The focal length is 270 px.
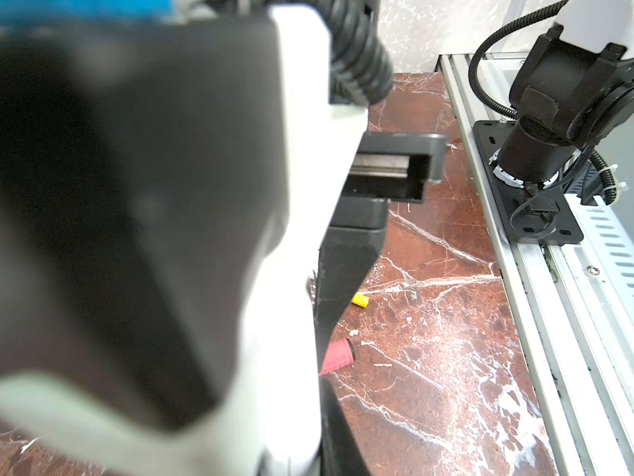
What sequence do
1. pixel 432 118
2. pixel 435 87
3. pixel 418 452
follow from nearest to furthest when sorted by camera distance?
1. pixel 418 452
2. pixel 432 118
3. pixel 435 87

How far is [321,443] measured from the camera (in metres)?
0.06

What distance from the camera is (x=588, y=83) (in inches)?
9.66

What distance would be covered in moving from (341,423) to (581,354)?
302 millimetres

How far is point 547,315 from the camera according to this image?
0.912 feet

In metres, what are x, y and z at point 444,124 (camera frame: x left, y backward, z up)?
(-0.197, -0.446, 0.166)

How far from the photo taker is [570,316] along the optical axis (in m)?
0.28

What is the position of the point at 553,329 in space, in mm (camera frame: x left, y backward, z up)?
(-215, -271, -79)

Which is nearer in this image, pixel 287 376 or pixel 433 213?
pixel 287 376

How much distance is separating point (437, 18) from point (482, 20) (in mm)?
78

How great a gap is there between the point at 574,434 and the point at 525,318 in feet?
0.28

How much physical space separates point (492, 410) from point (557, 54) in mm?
291

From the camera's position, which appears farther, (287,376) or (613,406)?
(613,406)

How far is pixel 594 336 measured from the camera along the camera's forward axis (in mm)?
267

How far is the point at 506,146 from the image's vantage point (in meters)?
0.34

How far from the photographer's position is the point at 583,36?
24.4 cm

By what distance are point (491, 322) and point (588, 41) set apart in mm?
234

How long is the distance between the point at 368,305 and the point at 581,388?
178 mm

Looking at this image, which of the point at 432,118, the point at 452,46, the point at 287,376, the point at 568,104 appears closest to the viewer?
the point at 287,376

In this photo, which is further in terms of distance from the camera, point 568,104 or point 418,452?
point 568,104

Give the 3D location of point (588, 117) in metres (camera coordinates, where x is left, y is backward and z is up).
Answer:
(-0.235, -0.260, 0.098)

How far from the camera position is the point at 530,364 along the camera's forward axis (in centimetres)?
25.9

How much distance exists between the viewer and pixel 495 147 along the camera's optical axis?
394 mm
